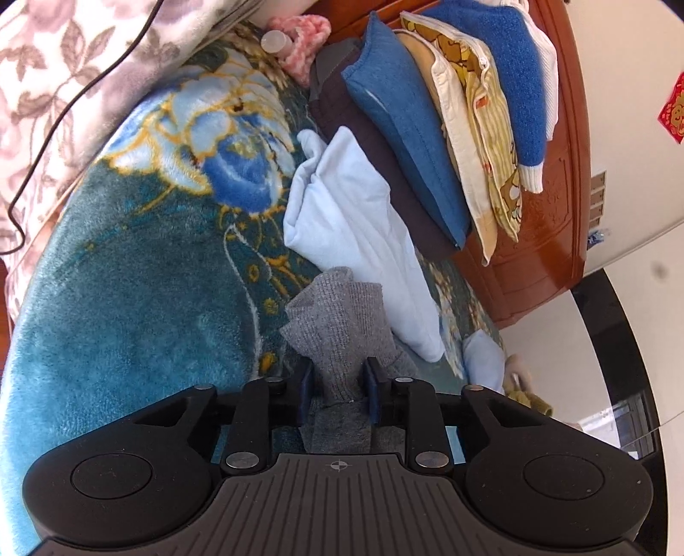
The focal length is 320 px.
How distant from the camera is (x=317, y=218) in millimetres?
222

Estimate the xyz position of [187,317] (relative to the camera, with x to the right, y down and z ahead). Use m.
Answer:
(-0.062, 0.010, 0.121)

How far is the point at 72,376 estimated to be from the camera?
0.244ft

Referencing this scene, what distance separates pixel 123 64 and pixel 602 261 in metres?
2.267

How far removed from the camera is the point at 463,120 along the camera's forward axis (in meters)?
0.329

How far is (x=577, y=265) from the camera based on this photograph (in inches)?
49.18

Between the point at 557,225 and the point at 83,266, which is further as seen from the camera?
the point at 557,225

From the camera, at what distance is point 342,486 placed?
53mm

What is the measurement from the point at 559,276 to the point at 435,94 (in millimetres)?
1332

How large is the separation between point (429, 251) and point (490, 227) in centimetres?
13.0

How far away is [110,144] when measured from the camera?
0.417 ft

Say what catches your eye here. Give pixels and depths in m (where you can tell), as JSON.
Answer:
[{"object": "pale blue garment", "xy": [355, 223]}, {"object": "teal floral blanket", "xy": [128, 300], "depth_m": 0.103}, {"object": "grey sweater", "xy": [342, 325], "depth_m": 0.150}]

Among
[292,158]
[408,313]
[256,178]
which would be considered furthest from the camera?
[408,313]

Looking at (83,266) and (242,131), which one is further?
(242,131)

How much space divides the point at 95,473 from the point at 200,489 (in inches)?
0.99

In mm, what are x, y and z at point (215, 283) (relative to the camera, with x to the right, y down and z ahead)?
(-57, -4, 141)

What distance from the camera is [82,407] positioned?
0.073m

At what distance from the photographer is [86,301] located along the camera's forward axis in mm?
89
